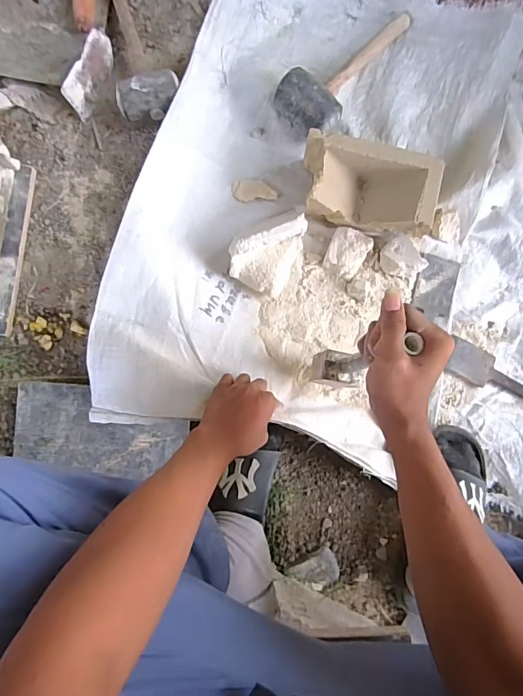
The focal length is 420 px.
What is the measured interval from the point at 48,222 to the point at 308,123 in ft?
1.368

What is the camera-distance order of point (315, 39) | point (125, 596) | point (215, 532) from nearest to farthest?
point (125, 596) < point (215, 532) < point (315, 39)

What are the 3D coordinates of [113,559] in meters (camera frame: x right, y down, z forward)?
(-0.108, 0.155, 0.315)

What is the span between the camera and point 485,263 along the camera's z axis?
692mm

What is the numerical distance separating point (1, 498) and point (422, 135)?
75.0 centimetres

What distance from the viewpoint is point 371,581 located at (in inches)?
25.35

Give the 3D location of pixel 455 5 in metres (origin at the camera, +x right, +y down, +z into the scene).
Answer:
(0.317, -0.562, 0.681)

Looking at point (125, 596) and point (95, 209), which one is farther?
point (95, 209)

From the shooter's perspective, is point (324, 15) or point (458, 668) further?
point (324, 15)

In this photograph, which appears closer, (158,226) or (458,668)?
(458,668)

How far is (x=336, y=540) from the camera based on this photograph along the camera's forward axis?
638 millimetres

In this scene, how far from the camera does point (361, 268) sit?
0.670m

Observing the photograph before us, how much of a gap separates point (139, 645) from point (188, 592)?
0.127 metres

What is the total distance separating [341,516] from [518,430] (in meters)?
0.309

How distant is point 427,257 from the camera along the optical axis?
67.6cm

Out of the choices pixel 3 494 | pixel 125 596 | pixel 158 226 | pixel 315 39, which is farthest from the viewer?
pixel 315 39

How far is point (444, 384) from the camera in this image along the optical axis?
66.9 cm

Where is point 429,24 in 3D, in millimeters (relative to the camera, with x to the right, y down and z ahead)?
(280, -541, 695)

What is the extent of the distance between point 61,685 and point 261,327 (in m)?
0.476

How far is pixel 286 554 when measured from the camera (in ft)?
2.021

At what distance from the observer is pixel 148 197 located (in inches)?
24.15

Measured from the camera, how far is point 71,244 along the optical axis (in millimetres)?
644

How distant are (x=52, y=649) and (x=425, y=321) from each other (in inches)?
14.11
